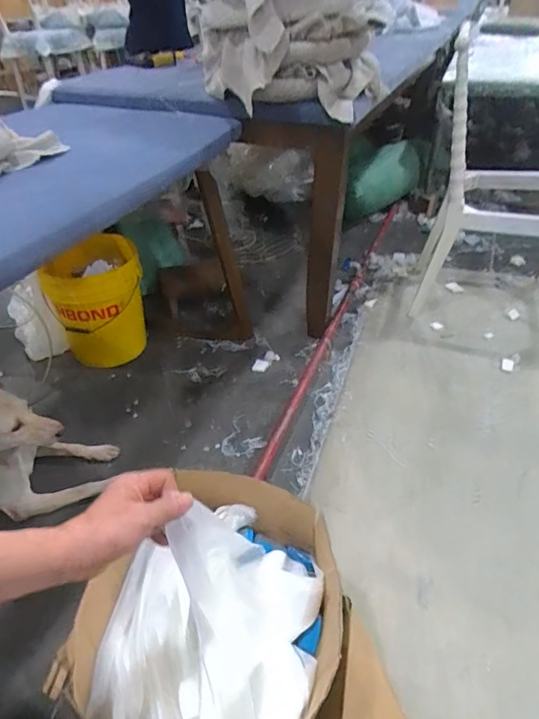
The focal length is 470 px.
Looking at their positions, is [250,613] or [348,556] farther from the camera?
[348,556]

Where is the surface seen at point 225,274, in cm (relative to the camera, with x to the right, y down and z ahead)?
(-17.1, -32.1, 177.1)

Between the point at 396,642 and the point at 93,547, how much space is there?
75.3 centimetres

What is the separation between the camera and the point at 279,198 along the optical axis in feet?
8.758

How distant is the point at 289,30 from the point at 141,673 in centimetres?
129.3

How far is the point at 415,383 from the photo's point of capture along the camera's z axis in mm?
1534

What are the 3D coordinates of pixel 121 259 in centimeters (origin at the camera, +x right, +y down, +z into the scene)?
(-48.9, -32.5, 151.1)

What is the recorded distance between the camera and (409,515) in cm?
117.2

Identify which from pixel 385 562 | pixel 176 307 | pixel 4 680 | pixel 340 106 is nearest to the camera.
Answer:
pixel 4 680

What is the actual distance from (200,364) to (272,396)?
0.287m

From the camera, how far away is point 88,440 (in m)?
1.341

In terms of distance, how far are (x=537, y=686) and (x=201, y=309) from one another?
58.44 inches

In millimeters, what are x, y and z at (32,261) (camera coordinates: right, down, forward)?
(-387, -158, 744)

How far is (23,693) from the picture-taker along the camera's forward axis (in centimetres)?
82.6

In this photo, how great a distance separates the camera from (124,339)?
1.599 m

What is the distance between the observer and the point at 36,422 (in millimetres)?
1031

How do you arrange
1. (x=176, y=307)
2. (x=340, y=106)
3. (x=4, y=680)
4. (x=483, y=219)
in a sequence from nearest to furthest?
(x=4, y=680) < (x=340, y=106) < (x=483, y=219) < (x=176, y=307)

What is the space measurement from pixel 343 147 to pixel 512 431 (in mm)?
920

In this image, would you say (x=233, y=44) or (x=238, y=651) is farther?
(x=233, y=44)

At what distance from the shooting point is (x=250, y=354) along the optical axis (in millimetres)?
1668

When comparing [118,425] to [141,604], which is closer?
[141,604]

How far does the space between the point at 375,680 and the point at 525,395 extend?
994 mm

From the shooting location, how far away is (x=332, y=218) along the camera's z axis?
57.78 inches
